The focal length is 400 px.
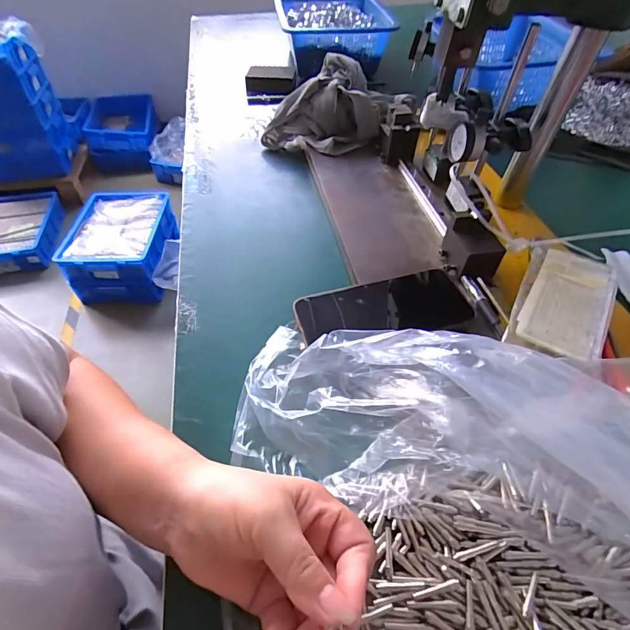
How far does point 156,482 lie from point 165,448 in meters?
0.026

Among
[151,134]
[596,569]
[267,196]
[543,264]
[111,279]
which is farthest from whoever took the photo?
[151,134]

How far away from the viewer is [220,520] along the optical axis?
0.216 metres

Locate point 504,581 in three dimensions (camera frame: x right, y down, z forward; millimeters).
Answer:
(116, 164, 251)

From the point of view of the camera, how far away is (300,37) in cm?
77.9

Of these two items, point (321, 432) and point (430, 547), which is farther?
point (321, 432)

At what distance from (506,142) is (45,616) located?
0.506m

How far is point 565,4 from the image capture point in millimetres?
325

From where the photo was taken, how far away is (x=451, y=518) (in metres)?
0.275

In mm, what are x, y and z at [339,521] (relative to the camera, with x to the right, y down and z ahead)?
(14, 121, 234)

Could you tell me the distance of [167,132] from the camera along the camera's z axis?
202.0 cm

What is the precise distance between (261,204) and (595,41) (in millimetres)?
387

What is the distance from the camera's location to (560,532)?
0.268 m

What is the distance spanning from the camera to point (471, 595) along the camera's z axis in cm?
24.6

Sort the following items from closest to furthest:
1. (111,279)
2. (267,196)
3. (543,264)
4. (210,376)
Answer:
1. (210,376)
2. (543,264)
3. (267,196)
4. (111,279)

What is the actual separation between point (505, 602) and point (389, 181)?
1.538 ft

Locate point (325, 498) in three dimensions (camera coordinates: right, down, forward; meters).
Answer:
(0.006, 0.111, 0.242)

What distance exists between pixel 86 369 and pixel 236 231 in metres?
0.250

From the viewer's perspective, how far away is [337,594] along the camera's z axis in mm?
198

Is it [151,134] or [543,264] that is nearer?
[543,264]

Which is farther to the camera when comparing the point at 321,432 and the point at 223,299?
the point at 223,299

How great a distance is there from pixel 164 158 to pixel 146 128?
0.265 meters

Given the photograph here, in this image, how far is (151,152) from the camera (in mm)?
2041
